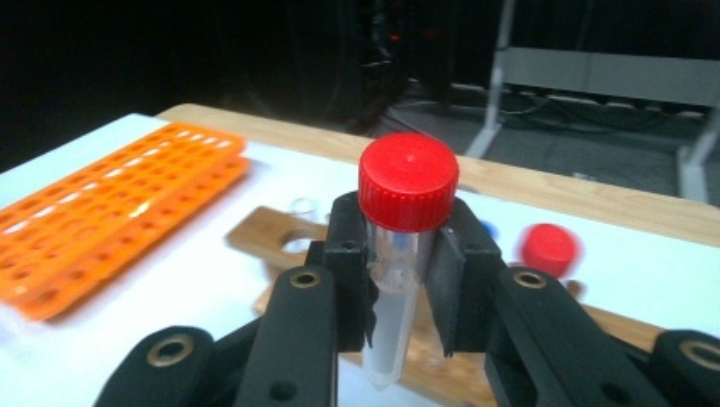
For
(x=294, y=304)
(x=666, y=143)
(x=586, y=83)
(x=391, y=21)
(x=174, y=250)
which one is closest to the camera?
(x=294, y=304)

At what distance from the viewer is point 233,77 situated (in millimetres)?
1569

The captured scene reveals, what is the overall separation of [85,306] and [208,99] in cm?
144.3

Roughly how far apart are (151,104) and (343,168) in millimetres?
1222

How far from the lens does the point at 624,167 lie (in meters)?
1.452

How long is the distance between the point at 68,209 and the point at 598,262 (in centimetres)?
45.6

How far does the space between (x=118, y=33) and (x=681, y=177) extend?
2009 millimetres

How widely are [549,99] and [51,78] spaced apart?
2.080m

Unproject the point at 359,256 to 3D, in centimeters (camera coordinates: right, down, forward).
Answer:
(0.0, 1.1, 7.5)

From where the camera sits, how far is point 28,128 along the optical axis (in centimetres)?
99.3

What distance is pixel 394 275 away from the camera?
89mm

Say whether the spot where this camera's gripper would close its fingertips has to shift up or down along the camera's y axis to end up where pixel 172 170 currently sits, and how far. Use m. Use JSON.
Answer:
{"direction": "up", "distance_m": 0.042}

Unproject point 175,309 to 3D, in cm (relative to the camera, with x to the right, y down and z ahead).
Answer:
(-14.4, 8.3, 29.0)

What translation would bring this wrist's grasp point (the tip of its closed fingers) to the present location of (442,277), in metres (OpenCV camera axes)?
(0.010, 0.008, -0.029)

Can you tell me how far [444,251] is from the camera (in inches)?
3.21

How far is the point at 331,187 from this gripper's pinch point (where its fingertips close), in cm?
29.7

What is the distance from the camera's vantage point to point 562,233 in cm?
14.2

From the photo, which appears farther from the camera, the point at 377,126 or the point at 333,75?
the point at 377,126

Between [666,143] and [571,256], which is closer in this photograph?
[571,256]

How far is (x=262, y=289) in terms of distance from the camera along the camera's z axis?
300mm

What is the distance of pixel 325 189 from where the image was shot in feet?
1.320

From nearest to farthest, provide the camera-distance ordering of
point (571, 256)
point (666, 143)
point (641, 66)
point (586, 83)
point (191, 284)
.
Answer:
point (571, 256) → point (191, 284) → point (641, 66) → point (586, 83) → point (666, 143)

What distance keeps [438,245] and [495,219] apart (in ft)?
0.931

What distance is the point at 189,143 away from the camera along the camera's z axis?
40.9 centimetres

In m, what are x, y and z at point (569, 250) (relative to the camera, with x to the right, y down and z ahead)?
(0.079, 0.017, 0.136)

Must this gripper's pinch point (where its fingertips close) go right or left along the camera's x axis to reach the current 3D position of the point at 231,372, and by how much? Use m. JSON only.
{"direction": "left", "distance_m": 0.031}
